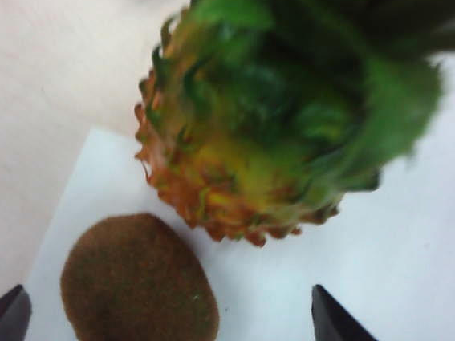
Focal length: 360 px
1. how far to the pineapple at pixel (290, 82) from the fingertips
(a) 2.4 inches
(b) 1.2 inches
(a) 2.4 inches
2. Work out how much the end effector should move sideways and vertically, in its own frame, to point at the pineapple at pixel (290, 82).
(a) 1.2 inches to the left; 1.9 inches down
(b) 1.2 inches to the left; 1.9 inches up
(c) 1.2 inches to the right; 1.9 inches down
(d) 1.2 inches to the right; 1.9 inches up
(d) 1.2 inches to the right; 1.9 inches up
